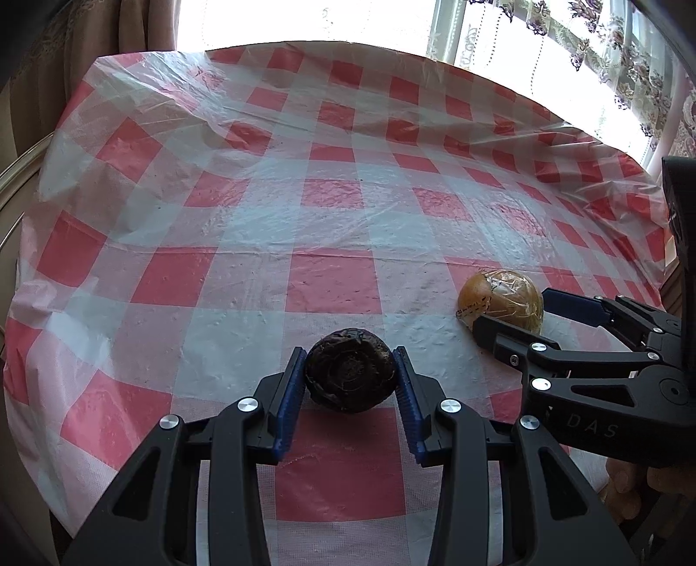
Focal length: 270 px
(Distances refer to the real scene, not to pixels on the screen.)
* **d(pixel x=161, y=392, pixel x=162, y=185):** 0.197m
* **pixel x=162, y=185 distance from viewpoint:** 0.199m
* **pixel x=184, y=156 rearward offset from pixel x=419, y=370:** 0.083m
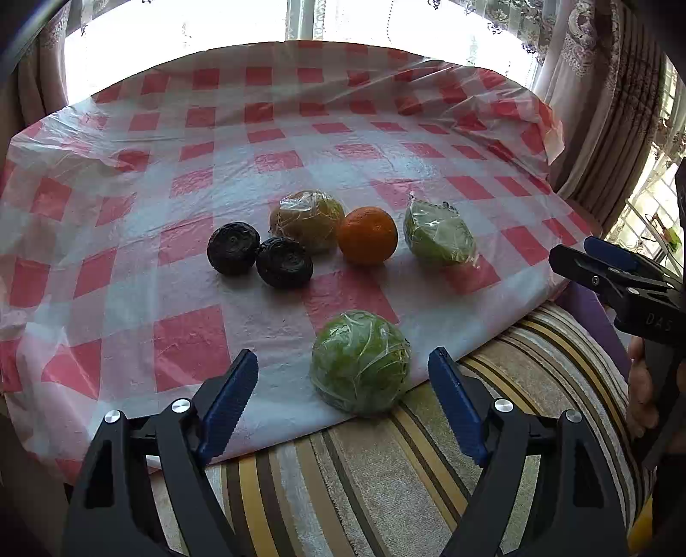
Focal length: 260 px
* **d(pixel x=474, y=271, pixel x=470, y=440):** 0.178m
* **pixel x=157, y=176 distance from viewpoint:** 0.280m
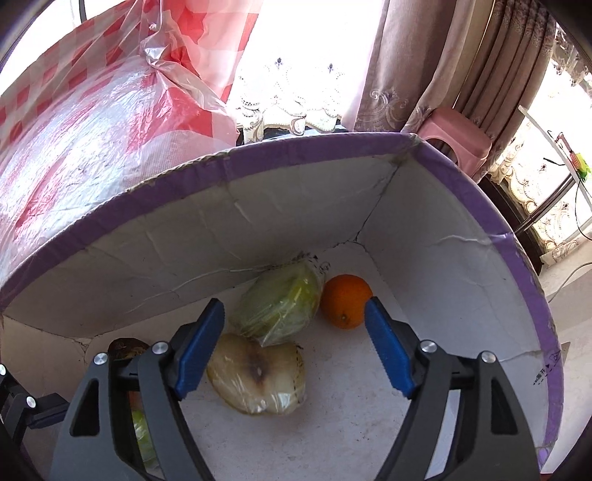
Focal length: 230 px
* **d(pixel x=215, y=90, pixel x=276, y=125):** 0.752m
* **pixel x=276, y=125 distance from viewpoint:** 0.918m
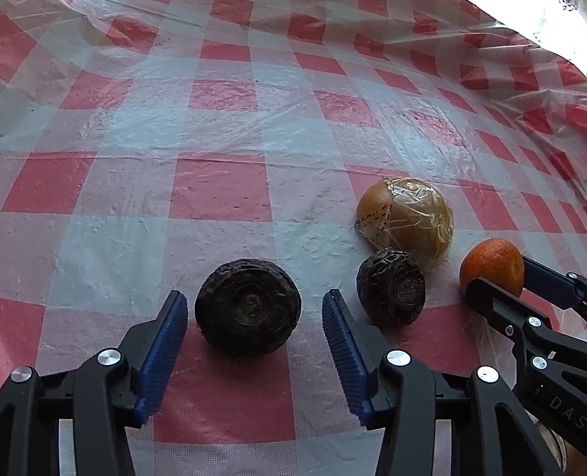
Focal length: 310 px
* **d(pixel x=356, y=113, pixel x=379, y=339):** 0.236m
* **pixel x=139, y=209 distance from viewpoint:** 0.155m
